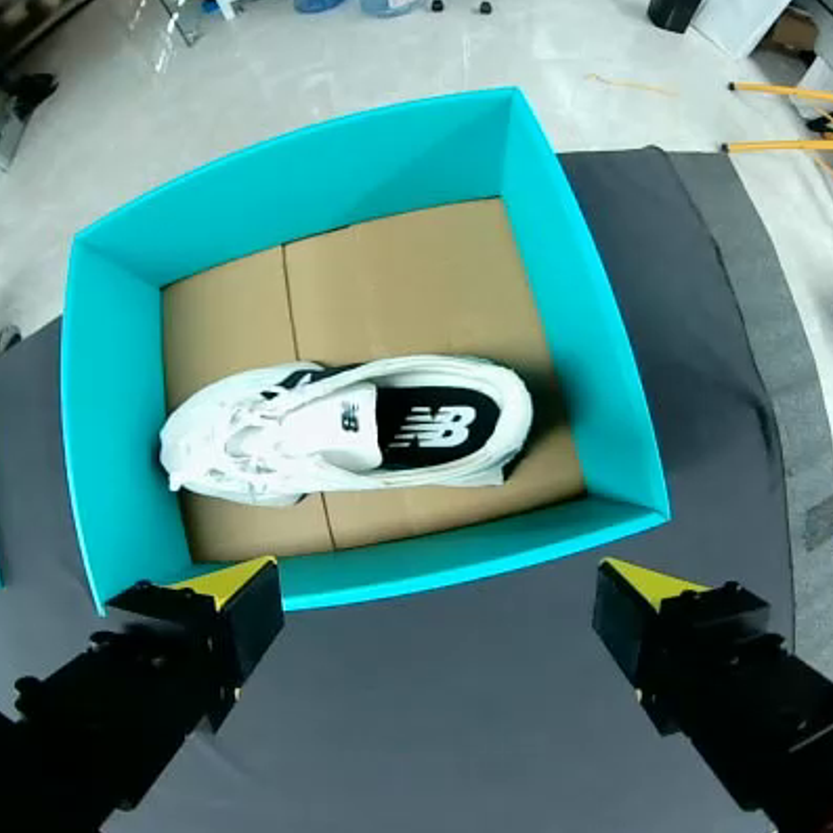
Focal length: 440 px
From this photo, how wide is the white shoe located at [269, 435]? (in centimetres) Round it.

8 cm.

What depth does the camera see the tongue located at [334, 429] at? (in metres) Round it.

0.26 m.

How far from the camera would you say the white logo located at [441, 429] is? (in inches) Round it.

12 in.

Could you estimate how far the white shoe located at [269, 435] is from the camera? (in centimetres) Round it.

27 cm.

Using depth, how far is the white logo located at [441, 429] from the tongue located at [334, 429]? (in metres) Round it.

0.08 m.

